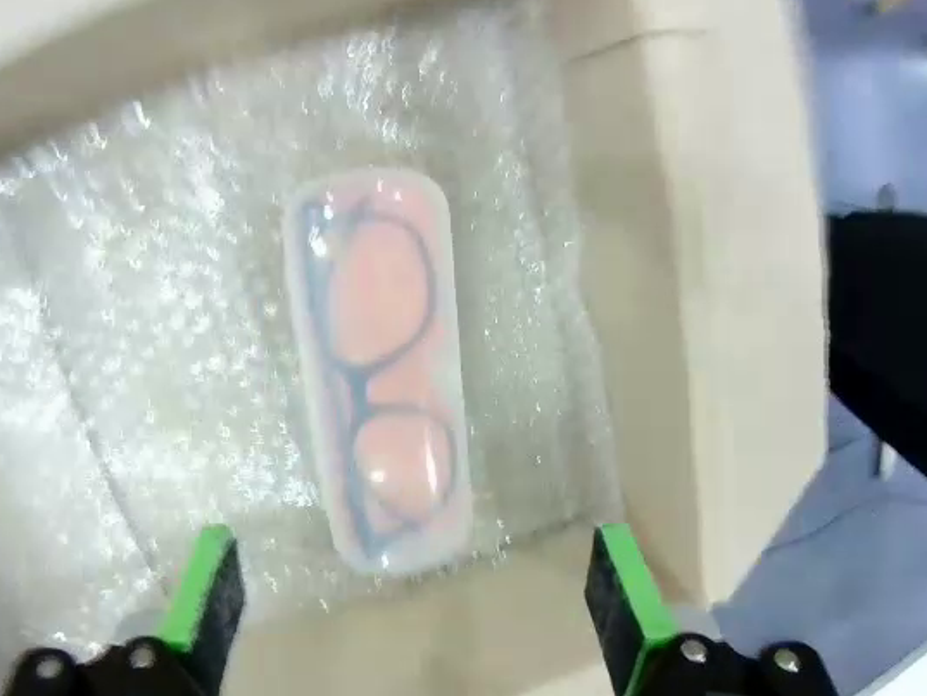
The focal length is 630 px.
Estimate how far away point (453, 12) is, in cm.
20.6
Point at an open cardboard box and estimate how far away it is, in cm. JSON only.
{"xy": [698, 303], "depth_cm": 18.3}
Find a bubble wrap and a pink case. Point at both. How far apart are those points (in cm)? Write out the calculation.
Bubble wrap: pixel (80, 354), depth ~ 22.1 cm
Pink case: pixel (380, 391), depth ~ 23.5 cm
Difference across the image ~ 12.4 cm
Depth difference = 23.5 - 22.1 = 1.4 cm
Distance = sqrt(difference across the image**2 + depth difference**2) = sqrt(12.4**2 + 1.4**2) = 12.5 cm
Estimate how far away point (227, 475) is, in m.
0.250
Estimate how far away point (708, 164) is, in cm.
17.0
